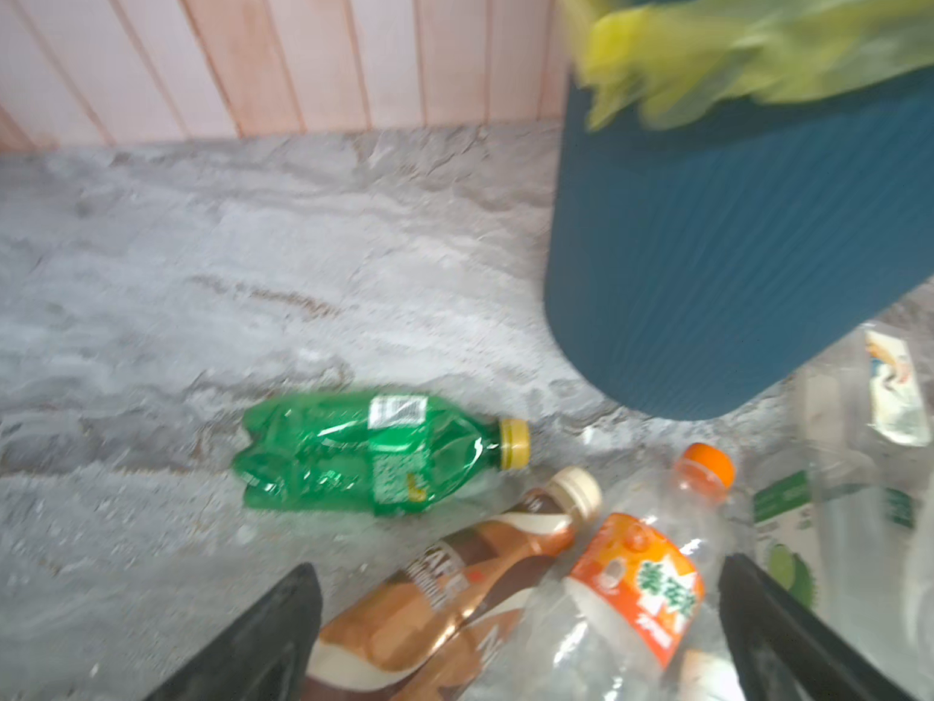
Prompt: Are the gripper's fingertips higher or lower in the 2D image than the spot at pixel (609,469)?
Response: lower

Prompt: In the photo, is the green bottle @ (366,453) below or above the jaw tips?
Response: above

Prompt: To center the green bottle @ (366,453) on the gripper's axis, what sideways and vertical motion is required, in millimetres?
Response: left 84 millimetres; down 62 millimetres

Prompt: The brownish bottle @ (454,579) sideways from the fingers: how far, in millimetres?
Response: left 28 millimetres

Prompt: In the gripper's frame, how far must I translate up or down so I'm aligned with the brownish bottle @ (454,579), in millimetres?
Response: down 80 millimetres

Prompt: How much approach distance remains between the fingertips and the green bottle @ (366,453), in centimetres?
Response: 11.9 centimetres

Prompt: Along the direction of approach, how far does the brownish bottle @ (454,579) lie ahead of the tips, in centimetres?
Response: 5.9 centimetres

